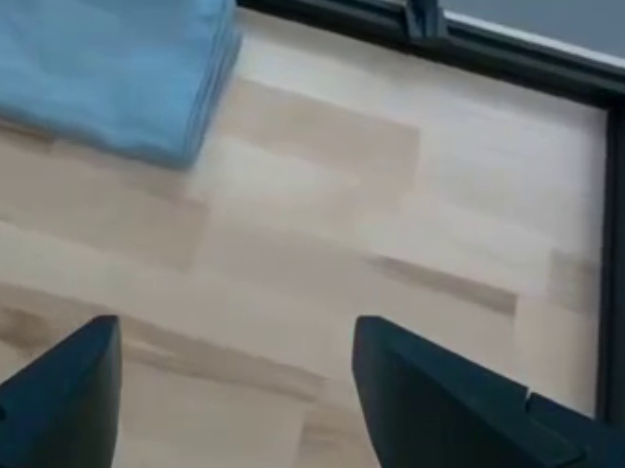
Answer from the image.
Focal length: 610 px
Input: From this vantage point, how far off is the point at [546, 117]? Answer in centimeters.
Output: 43 cm
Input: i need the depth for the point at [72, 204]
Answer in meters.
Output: 0.33 m
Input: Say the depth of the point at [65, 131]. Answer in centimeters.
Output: 34 cm
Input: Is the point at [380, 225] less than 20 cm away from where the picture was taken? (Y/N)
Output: N
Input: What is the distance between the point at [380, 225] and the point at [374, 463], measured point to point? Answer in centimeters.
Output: 13 cm
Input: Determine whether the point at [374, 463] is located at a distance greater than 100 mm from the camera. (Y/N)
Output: Y
